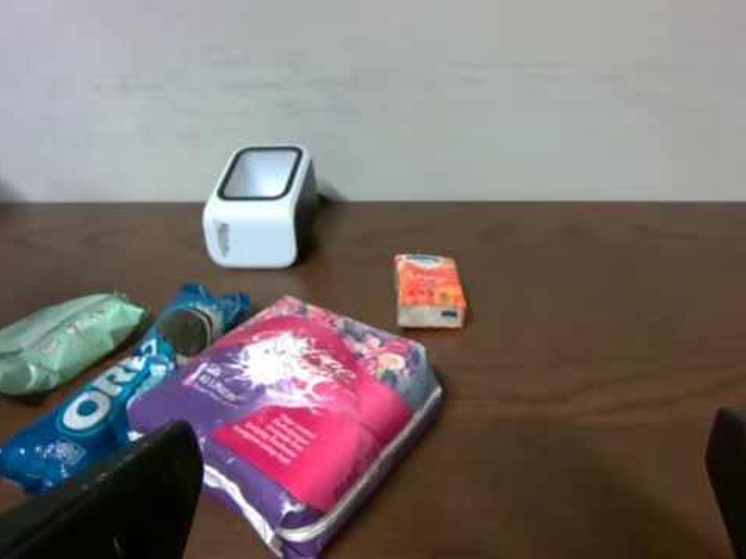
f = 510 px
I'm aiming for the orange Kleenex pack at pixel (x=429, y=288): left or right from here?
Left
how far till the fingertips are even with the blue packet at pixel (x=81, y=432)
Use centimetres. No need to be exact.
About 14 cm
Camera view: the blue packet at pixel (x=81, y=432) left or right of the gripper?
Left
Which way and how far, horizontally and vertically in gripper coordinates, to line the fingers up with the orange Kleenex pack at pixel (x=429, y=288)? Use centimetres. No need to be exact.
1 cm left, 10 cm down
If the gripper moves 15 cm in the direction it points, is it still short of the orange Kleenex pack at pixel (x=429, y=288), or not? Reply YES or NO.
YES
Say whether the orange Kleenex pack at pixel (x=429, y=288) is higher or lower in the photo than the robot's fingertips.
Higher
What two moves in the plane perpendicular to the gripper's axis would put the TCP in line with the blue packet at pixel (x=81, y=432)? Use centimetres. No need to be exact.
20 cm left, 12 cm down
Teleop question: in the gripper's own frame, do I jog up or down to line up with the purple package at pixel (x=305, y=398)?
Down
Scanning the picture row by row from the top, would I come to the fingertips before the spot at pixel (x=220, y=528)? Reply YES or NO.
YES
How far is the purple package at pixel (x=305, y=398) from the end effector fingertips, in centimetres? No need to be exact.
About 18 cm
